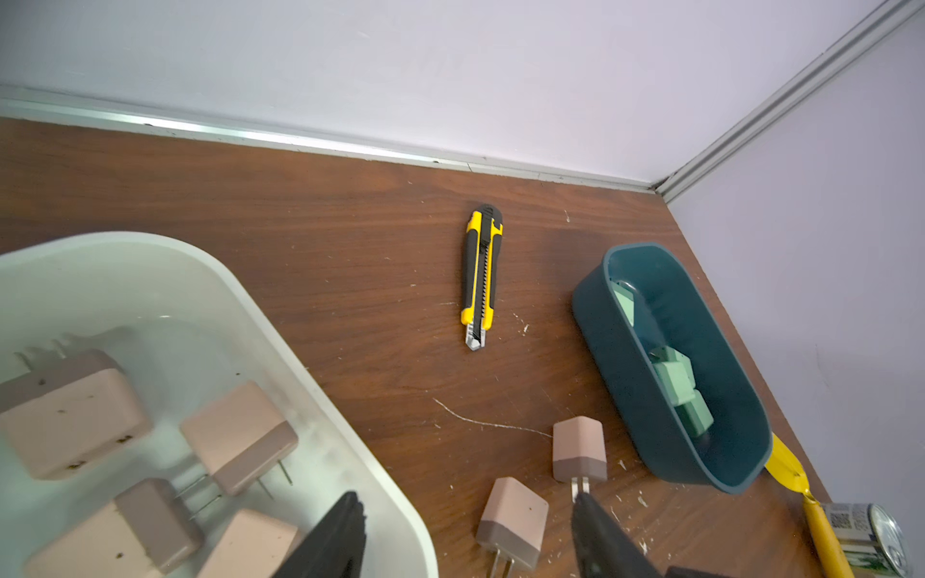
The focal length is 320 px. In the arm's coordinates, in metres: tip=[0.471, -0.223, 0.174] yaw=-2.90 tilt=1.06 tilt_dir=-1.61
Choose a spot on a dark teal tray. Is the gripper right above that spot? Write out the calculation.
Dark teal tray: pixel (651, 440)
Going straight down, the gripper lands at: (383, 506)
Error right in the picture ≈ 0.262 m
Error up in the picture ≈ 0.054 m
Picture right, in the arm's axes = (cos(yaw), sin(yaw)) = (cos(-2.90), sin(-2.90)) = (-0.971, -0.239)
Picture up, in the arm's axes = (-sin(yaw), cos(yaw)) = (0.239, -0.971)
Move = error right × picture right + error up × picture up = 0.262 × (-0.971, -0.239) + 0.054 × (0.239, -0.971) = (-0.241, -0.115) m
Goal = tip + move = (0.471, -0.223) + (-0.241, -0.115) = (0.230, -0.338) m
Distance to move = √((-0.241)² + (-0.115)²) = 0.267 m
Lined up (within 0.02 m)? 0.267 ≥ 0.02, so no
